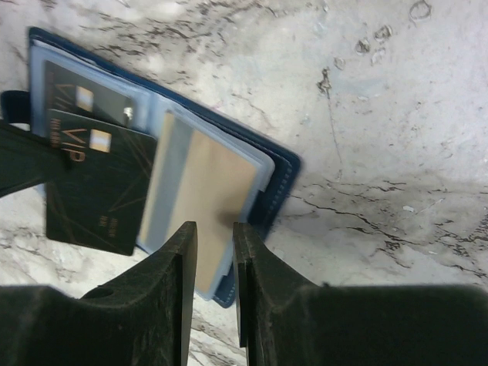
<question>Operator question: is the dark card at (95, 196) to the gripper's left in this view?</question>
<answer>yes</answer>
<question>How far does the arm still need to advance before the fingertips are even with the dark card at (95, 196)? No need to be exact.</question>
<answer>Around 3 centimeters forward.</answer>
